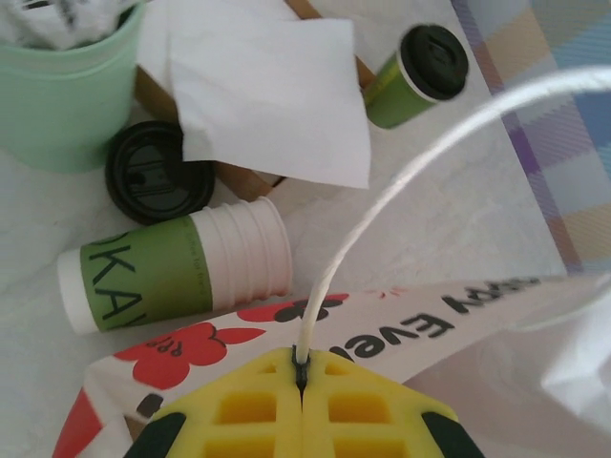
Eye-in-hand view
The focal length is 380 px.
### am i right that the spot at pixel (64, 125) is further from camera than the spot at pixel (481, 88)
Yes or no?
No.

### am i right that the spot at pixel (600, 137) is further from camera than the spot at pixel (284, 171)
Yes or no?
Yes.

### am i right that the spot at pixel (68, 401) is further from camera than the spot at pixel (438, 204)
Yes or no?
No.

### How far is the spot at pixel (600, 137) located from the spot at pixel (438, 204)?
It comes to 318 mm.

